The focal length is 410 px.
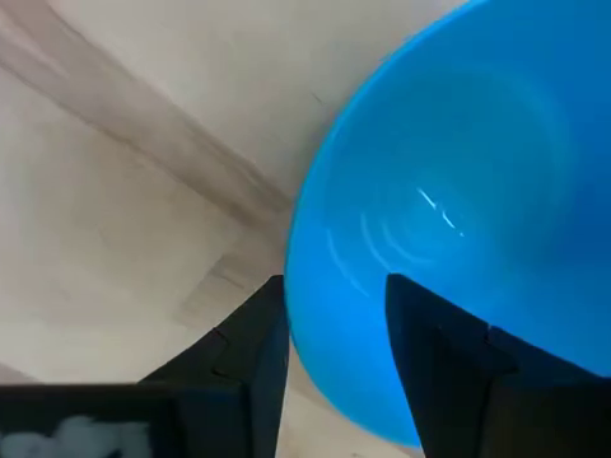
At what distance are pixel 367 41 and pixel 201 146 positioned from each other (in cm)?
5.9

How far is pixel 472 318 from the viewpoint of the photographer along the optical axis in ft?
0.259

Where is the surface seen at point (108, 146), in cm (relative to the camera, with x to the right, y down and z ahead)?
(-5.7, -2.4, 12.0)

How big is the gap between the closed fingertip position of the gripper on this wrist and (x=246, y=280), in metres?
0.047

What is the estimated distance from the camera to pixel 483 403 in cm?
6.1

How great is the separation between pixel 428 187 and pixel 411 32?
0.161 ft

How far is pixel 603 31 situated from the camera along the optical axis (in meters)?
0.106

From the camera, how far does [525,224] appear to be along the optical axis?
0.146 m

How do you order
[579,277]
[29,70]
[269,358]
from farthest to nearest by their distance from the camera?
[579,277] > [29,70] > [269,358]

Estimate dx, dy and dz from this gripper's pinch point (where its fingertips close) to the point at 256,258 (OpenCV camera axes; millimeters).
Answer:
(-28, -9, 32)

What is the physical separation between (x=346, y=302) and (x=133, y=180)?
7.7 centimetres

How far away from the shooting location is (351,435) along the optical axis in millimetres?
177

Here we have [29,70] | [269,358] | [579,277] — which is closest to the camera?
[269,358]

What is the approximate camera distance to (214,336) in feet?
0.233

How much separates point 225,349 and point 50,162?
3.50 inches

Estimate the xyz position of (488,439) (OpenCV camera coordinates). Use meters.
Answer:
(0.027, 0.031, 0.061)

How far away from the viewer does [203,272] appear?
13.9cm

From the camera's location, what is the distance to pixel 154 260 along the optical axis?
0.441 feet

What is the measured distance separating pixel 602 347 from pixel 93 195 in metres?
0.166

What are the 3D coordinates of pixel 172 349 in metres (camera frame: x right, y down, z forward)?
(-0.047, 0.043, 0.147)

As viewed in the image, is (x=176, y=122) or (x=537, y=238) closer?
(x=176, y=122)

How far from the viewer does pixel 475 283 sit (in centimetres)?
15.0

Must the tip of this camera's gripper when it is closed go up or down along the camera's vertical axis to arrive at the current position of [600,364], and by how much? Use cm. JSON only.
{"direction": "down", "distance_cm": 2.4}

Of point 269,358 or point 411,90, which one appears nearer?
point 269,358

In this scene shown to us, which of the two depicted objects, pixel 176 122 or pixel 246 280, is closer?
pixel 176 122

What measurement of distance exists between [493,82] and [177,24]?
0.307 ft

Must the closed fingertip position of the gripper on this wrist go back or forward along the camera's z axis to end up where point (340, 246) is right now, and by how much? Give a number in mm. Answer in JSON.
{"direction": "forward", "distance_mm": 29}
